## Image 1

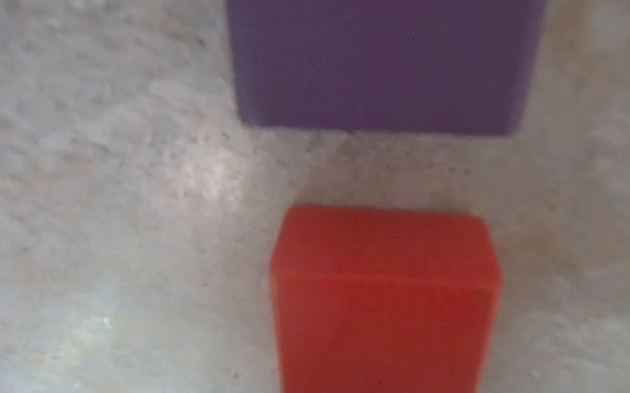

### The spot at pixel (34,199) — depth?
The camera sees the spot at pixel (34,199) at a depth of 7.9 cm.

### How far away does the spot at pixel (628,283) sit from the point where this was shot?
The camera is separated from the spot at pixel (628,283) by 7.1 cm.

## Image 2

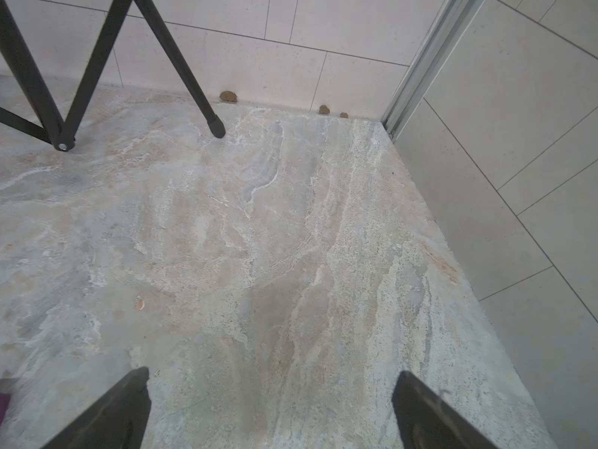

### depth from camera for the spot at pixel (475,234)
The camera is separated from the spot at pixel (475,234) by 31.7 cm.

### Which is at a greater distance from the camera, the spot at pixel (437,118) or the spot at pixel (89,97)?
Given the spot at pixel (437,118) and the spot at pixel (89,97), the farther one from the lens is the spot at pixel (437,118).

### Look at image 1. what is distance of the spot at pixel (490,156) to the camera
Seen from the camera, the spot at pixel (490,156) lies at a depth of 6.4 cm.

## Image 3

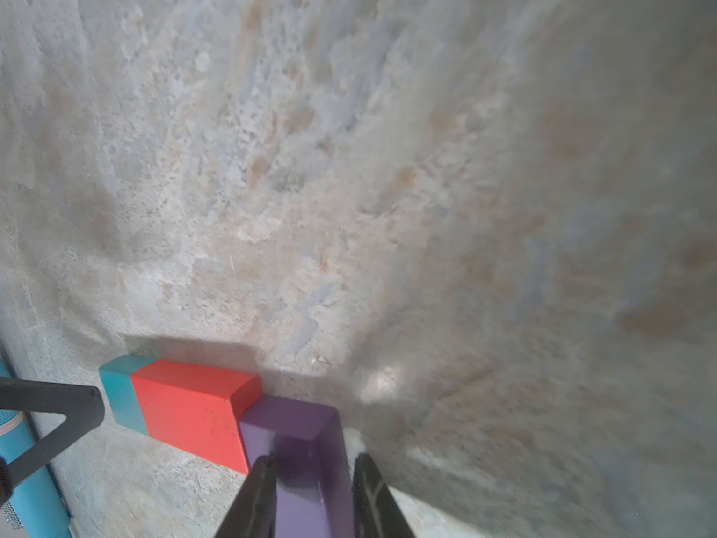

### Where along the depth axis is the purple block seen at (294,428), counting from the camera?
The distance from the camera to the purple block seen at (294,428) is 9.0 cm.

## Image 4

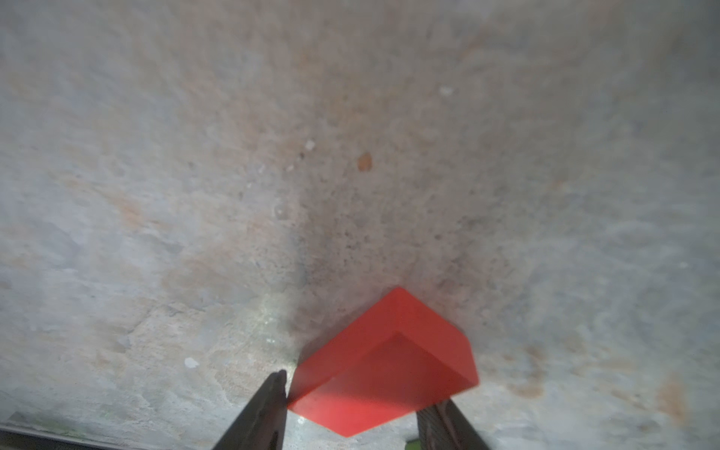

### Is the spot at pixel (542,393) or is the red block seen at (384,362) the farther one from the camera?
Measured from the camera, the farther of the spot at pixel (542,393) and the red block seen at (384,362) is the spot at pixel (542,393).

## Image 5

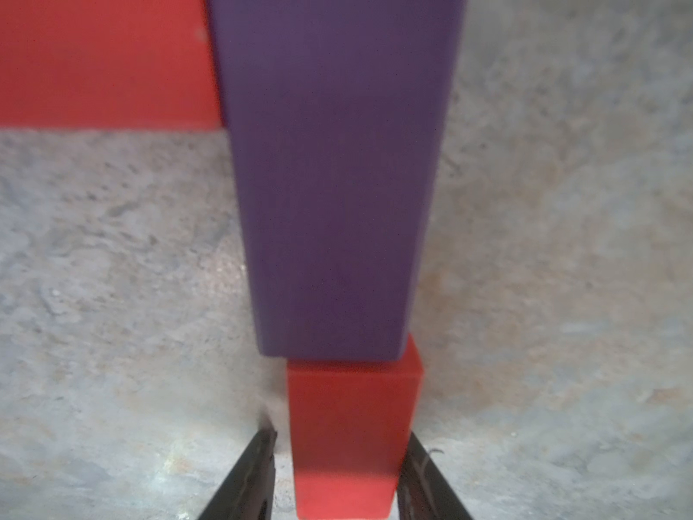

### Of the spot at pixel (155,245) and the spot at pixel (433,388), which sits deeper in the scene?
Of the spot at pixel (155,245) and the spot at pixel (433,388), the more distant from the viewpoint is the spot at pixel (433,388).

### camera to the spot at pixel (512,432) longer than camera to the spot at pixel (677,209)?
yes

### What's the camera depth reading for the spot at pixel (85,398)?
Relative to the camera, the spot at pixel (85,398) sits at a depth of 8.6 cm.

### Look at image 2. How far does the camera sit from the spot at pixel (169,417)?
The range from the camera to the spot at pixel (169,417) is 15.8 cm.

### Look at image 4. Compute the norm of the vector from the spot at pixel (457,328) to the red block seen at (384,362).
The distance separating the spot at pixel (457,328) and the red block seen at (384,362) is roughly 2.7 cm.

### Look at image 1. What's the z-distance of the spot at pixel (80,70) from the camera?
Relative to the camera, the spot at pixel (80,70) sits at a depth of 6.7 cm.

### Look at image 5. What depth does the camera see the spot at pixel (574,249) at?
The range from the camera to the spot at pixel (574,249) is 6.8 cm.

